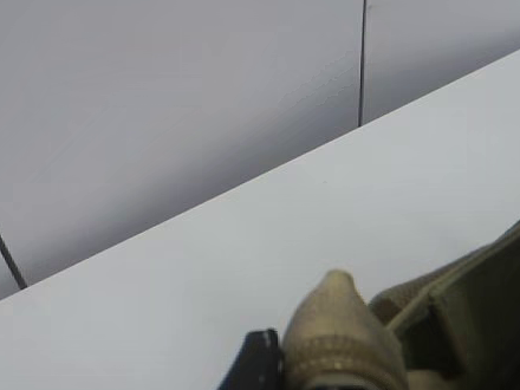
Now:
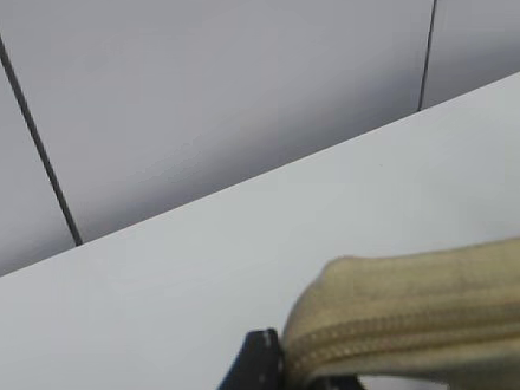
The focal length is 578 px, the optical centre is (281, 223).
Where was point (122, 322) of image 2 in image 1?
[72, 365]
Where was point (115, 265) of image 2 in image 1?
[61, 307]
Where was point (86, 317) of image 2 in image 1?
[34, 364]
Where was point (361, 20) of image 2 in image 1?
[293, 43]
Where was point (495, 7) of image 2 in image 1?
[422, 22]
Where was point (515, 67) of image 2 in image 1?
[448, 78]
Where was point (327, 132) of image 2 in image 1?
[272, 154]
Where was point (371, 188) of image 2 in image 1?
[317, 206]
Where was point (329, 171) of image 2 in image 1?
[275, 193]
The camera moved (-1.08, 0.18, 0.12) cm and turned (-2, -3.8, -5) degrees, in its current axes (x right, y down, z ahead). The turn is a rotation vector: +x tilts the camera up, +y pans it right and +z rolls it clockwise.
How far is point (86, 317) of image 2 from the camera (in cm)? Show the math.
Match in image 1: (34, 364)
Lens distortion: small
Without the rotation = (34, 364) rotated by (2, 3.8, 5) degrees = (70, 320)
Shift in x = 70 - 86 = -16 px
Pixels from centre = 70 - 281 = -211 px
Depth = (focal length * move right - pixels from centre * move ahead) / shift = (578 * (-1.08) - (-211) * 0.12) / (-16) = (-624.24 - (-25.32)) / (-16) = -598.92 / (-16) = 37.4 cm
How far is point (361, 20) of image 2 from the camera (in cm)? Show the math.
Match in image 1: (293, 43)
Lens distortion: small
Without the rotation = (293, 43) rotated by (2, 3.8, 5) degrees = (349, 23)
Shift in x = 349 - 361 = -12 px
Pixels from centre = 349 - 281 = 68 px
Depth = (focal length * move right - pixels from centre * move ahead) / shift = (578 * (-1.08) - 68 * 0.12) / (-12) = (-624.24 - 8.16) / (-12) = -632.4 / (-12) = 52.7 cm
